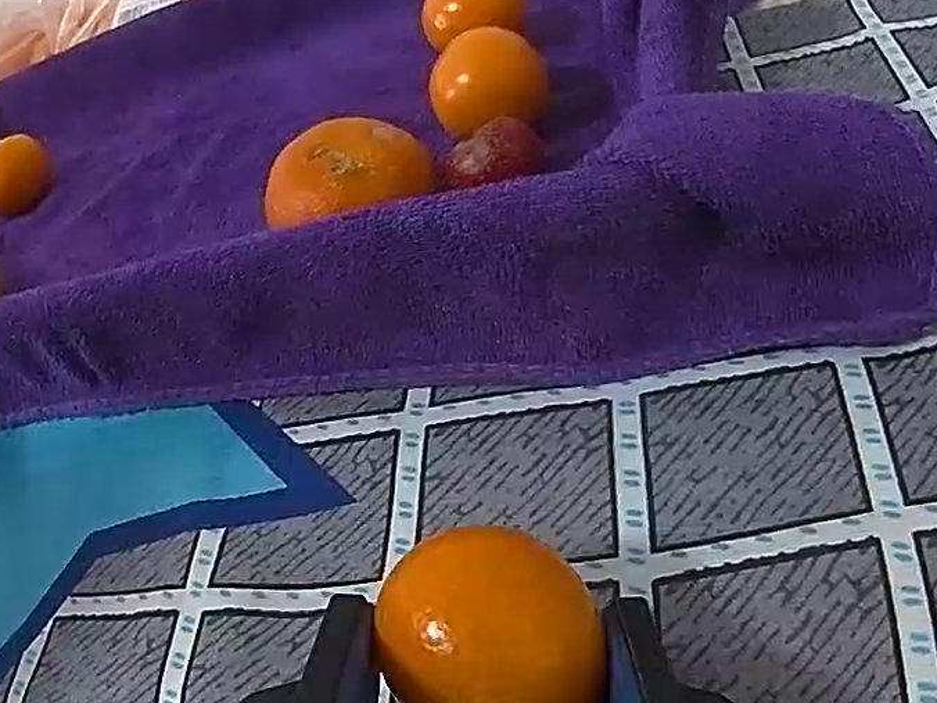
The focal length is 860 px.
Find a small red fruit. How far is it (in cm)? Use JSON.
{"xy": [506, 146], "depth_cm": 18.9}
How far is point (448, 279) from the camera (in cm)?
15.8
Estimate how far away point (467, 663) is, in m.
0.101
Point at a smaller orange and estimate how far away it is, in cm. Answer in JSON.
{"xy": [489, 76], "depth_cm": 20.4}
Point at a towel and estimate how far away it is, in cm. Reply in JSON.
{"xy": [690, 221], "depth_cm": 14.4}
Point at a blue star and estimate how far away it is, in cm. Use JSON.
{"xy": [21, 509], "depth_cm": 19.3}
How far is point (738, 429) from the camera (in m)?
0.145
